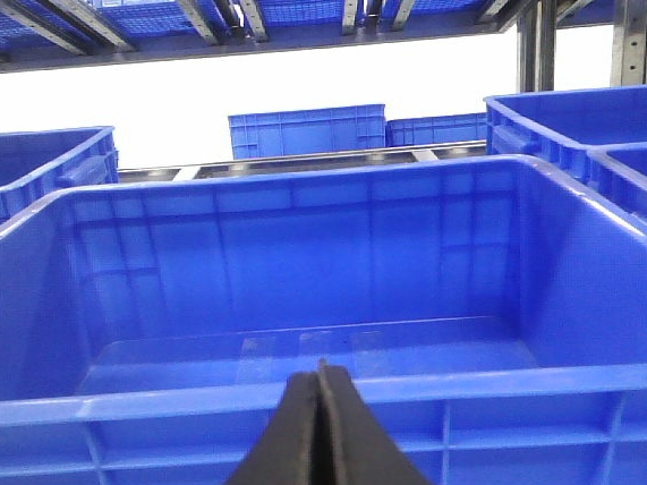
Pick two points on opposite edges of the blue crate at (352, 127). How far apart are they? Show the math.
Actual span ≈ 43.1 cm
Edges: (231, 137), (385, 125)
Span in the image = sqrt((385 - 231)^2 + (137 - 125)^2) = 154 px
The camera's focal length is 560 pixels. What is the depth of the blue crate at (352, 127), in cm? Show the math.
Depth = focal length * actual span / span in the image = 560 * 43.1 / 154 = 156.7 cm
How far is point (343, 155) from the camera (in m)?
1.190
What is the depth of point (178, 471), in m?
0.228
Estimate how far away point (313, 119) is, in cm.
155.9
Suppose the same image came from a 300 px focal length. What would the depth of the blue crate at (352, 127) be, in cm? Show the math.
Depth = focal length * actual span / span in the image = 300 * 43.1 / 154 = 84.0 cm
